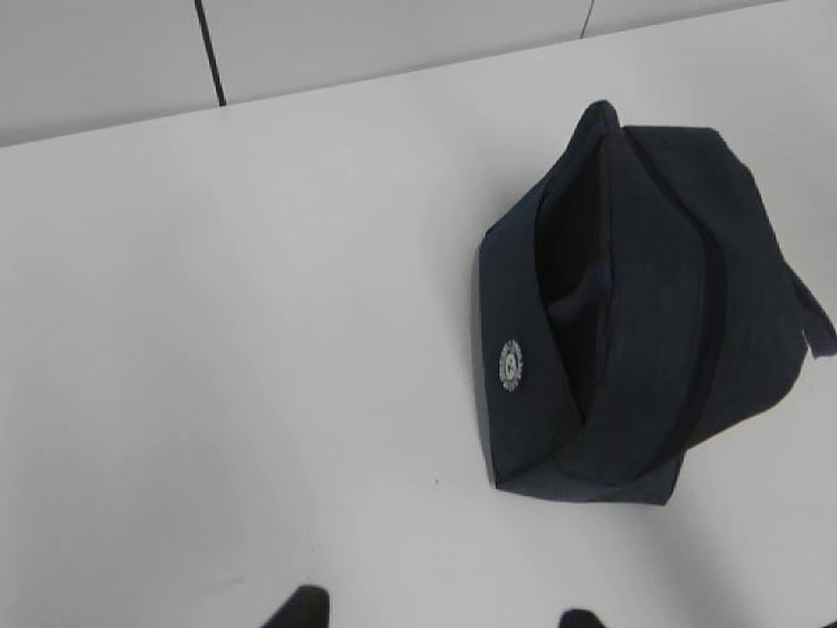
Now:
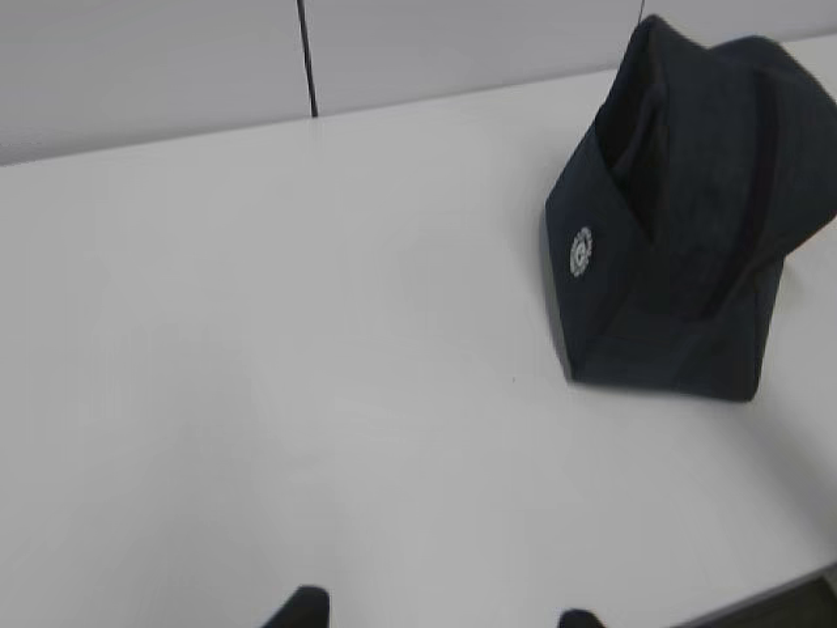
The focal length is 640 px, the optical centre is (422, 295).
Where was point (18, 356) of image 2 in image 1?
out of view
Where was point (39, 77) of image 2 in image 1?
out of view
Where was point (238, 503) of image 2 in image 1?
out of view
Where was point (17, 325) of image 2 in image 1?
out of view
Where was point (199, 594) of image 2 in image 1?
out of view
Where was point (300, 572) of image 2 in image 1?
out of view
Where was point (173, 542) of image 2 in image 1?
out of view
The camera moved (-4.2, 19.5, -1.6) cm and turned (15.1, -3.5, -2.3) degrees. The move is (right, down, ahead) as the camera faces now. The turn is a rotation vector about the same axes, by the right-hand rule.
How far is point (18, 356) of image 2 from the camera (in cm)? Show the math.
In image 1: out of view, so can't triangulate
Depth ≈ 43.0 cm
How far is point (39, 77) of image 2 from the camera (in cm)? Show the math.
In image 1: out of view, so can't triangulate
Depth ≈ 51.7 cm
